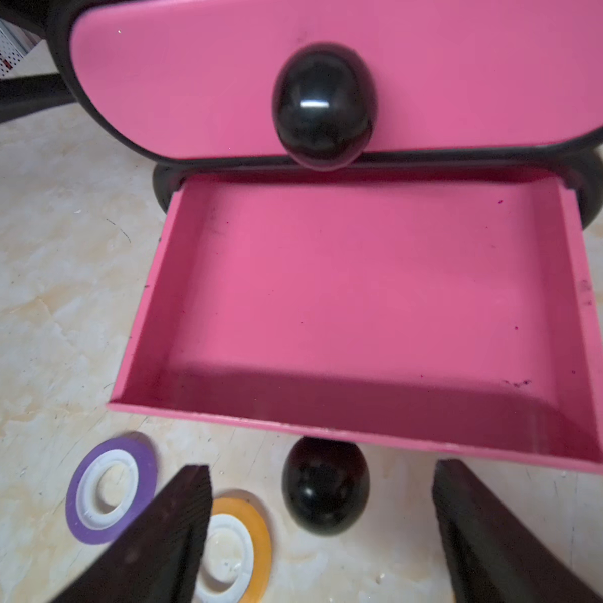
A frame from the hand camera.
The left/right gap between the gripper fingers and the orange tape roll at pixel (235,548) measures 0.046 m to the left.
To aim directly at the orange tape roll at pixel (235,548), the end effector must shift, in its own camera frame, down.
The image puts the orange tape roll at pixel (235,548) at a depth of 0.187 m.
